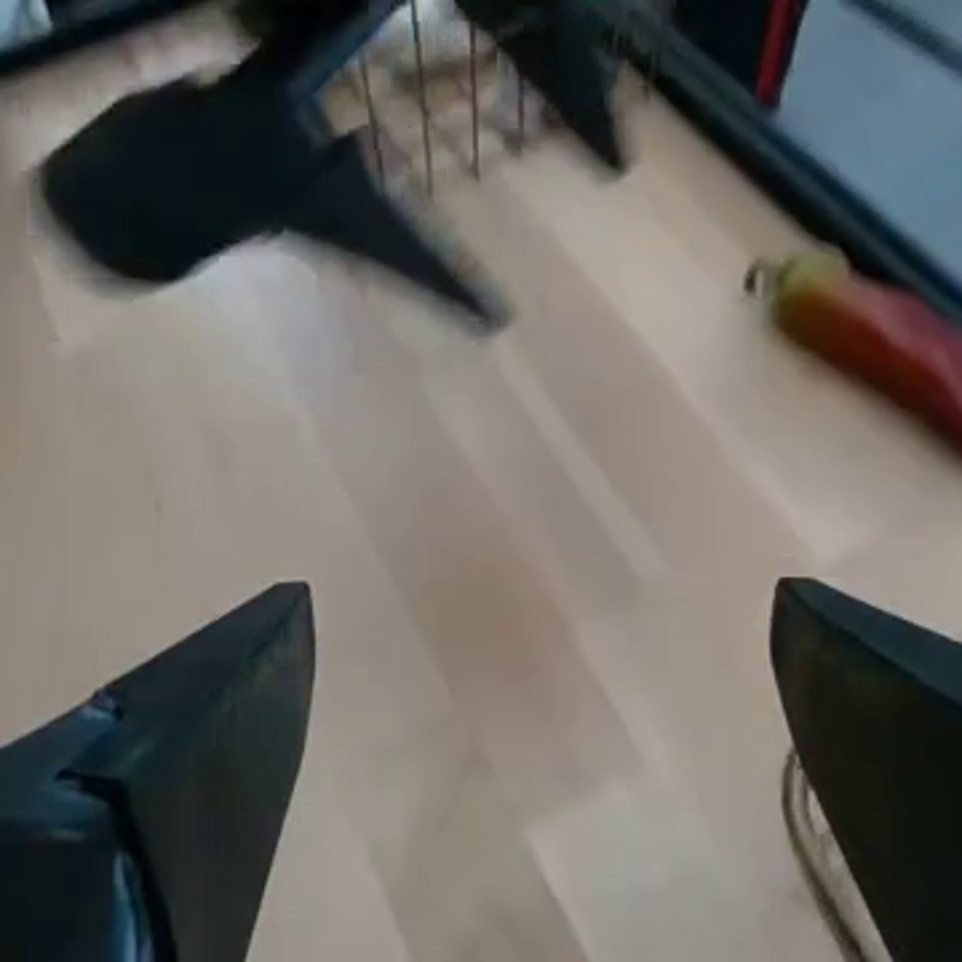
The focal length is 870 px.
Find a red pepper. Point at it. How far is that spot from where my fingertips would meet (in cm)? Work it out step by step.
Where the fingertips would meet: pixel (538, 628), depth ≈ 10.9 cm
Red pepper: pixel (848, 319), depth ≈ 33.9 cm
Ahead = object depth - fingertip depth = 33.9 - 10.9 = 23.0 cm
Right of the fingertips ≈ 14.4 cm
Down from the fingertips ≈ -8.2 cm
Total distance = sqrt(ahead^2 + right^2 + down^2) = sqrt(23.0^2 + 14.4^2 + (-8.2)^2) = 28.3 cm
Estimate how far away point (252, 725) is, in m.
0.08
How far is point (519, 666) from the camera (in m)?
0.30
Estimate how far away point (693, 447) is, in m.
0.34
